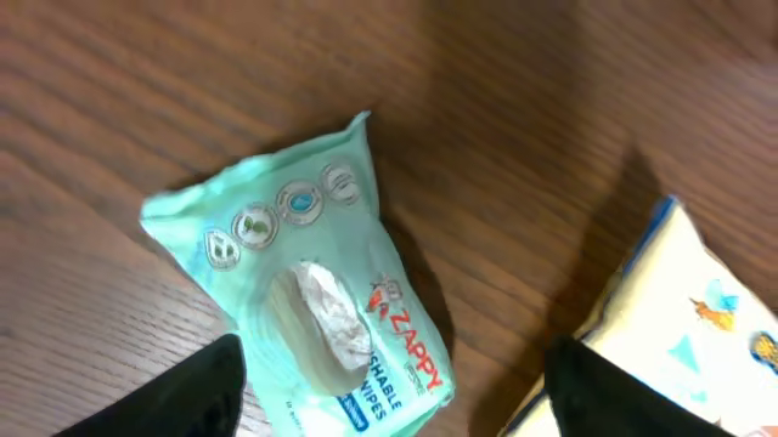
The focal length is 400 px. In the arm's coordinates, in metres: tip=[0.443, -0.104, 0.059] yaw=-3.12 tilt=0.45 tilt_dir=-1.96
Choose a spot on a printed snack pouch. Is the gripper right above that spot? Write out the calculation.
Printed snack pouch: at (682, 327)
Going straight down, the gripper lands at: (369, 317)
Offset right in the picture ~ 0.110 m
Offset up in the picture ~ -0.005 m
Picture right, in the arm's axes = (cos(yaw), sin(yaw)) = (cos(-3.12), sin(-3.12)) = (-1.000, -0.022)
Picture up, in the arm's axes = (-sin(yaw), cos(yaw)) = (0.022, -1.000)
Move = offset right * picture right + offset up * picture up = 0.110 * (-1.000, -0.022) + (-0.005) * (0.022, -1.000) = (-0.110, 0.003) m
Target = tip + move = (0.443, -0.104) + (-0.110, 0.003) = (0.333, -0.101) m
Length of the move = sqrt((-0.110)**2 + 0.003**2) = 0.110 m
Lined up (within 0.02 m)? 0.110 >= 0.02, so no
